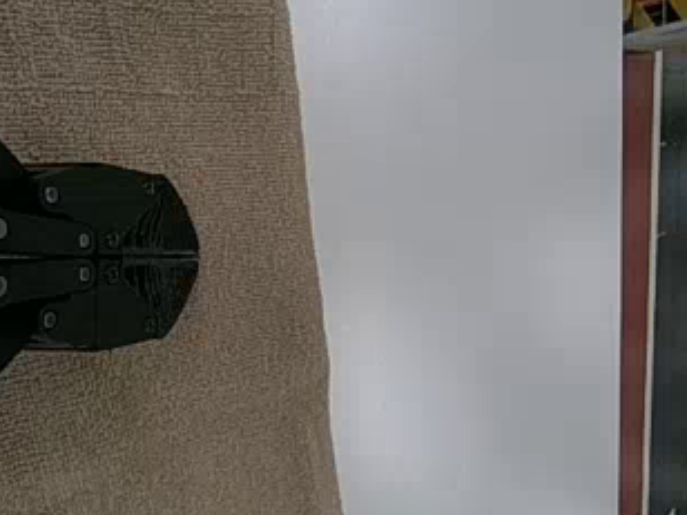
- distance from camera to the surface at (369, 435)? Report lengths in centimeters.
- I'd estimate 28.8 cm.
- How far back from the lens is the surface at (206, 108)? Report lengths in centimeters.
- That's 19.3 cm.
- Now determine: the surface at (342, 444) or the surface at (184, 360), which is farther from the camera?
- the surface at (342, 444)
